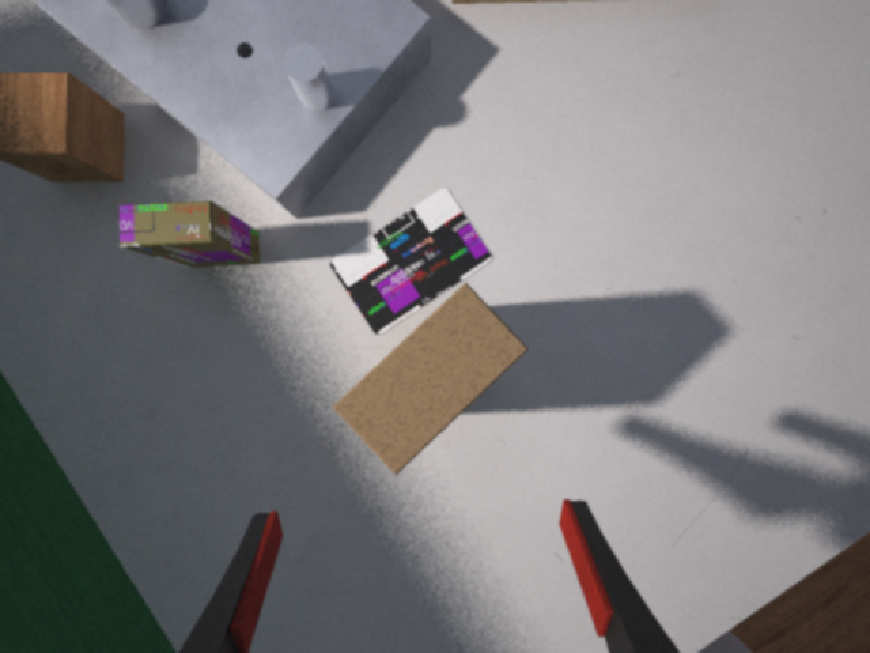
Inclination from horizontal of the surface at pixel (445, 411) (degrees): 0
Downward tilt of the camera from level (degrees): 88
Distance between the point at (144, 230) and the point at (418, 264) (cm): 14
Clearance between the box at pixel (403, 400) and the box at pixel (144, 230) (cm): 10
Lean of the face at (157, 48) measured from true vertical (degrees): 90
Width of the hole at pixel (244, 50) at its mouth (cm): 1
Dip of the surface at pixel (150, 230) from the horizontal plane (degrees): 0
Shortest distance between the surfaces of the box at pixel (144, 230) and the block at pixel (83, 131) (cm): 5
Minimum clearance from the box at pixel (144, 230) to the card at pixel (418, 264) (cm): 4
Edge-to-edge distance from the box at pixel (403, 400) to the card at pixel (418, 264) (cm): 1
